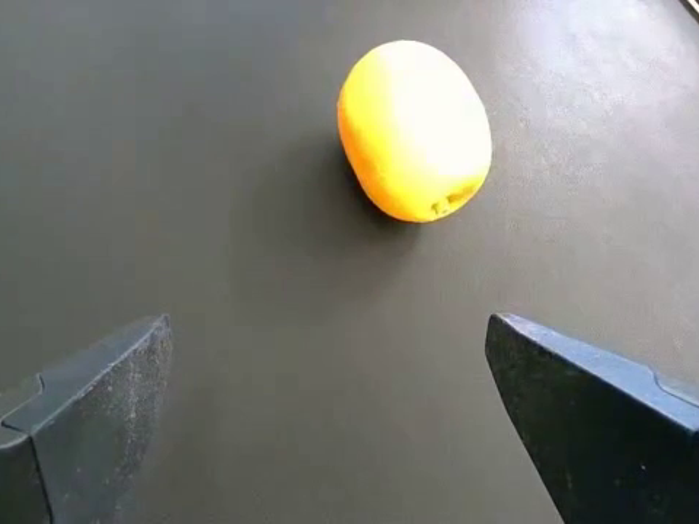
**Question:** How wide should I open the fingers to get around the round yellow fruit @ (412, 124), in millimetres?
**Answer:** I'd say 56 mm.

